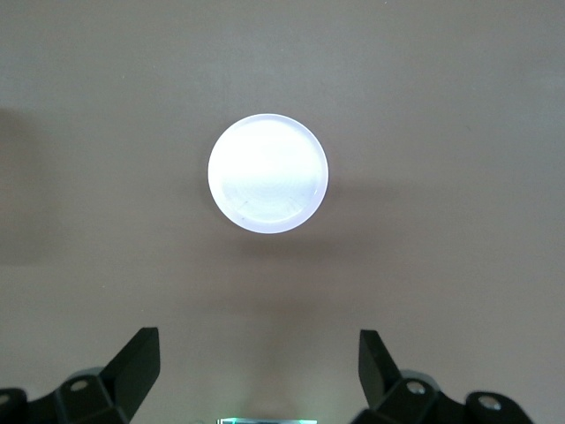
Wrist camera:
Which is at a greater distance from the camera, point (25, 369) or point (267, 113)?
point (25, 369)
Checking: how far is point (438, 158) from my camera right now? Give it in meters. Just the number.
0.539
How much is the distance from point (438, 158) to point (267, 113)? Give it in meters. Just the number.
0.277
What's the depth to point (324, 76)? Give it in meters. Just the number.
0.510
